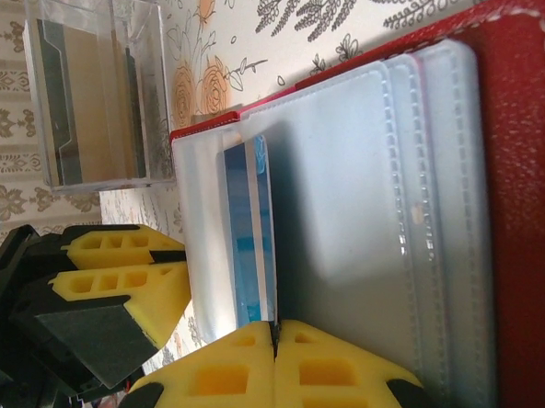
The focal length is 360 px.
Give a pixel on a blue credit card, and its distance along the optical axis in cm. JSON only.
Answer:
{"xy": [253, 231], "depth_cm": 10.5}

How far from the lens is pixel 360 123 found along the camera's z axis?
2.99 inches

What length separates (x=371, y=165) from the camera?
76mm

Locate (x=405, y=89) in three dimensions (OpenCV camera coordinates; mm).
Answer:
(24, -21, 65)

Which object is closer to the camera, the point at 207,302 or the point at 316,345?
the point at 316,345

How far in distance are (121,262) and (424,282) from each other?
0.158 m

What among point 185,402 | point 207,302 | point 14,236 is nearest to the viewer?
point 185,402

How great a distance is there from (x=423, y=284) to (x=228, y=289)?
0.081 metres

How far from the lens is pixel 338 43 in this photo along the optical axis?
8.4 centimetres

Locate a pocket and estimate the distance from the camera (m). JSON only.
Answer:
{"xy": [341, 212], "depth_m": 0.086}

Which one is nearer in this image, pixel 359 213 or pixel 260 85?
pixel 359 213

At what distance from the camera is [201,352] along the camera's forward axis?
0.241 feet

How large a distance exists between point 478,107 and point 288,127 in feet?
0.158

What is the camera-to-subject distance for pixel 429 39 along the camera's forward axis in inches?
2.46

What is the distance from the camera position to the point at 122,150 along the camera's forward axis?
8.39 inches

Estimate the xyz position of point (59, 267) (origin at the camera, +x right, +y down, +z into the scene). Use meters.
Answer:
(-0.108, 0.032, 0.180)

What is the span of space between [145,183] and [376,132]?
17.2 cm

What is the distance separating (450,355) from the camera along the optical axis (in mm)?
66

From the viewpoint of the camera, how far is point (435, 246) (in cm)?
6.6

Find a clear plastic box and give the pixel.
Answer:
(92,84)
